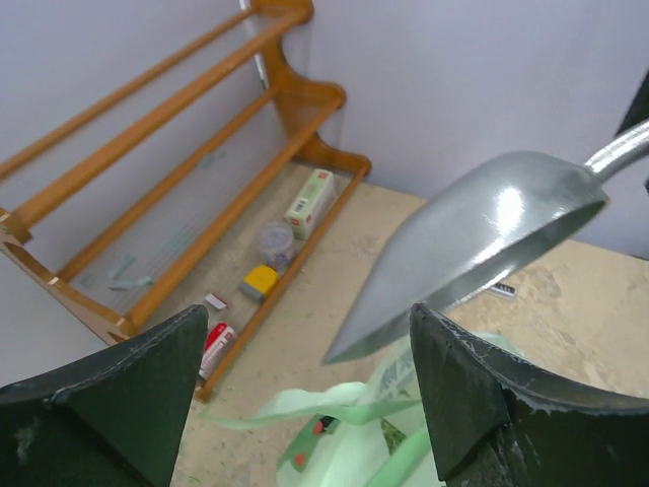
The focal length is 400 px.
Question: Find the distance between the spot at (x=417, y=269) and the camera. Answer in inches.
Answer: about 6 inches

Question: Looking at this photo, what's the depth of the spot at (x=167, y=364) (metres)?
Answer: about 0.11 metres

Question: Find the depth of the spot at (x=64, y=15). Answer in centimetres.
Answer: about 41 centimetres

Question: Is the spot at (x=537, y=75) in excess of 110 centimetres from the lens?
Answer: no

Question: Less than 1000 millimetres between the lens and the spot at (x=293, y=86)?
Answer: yes

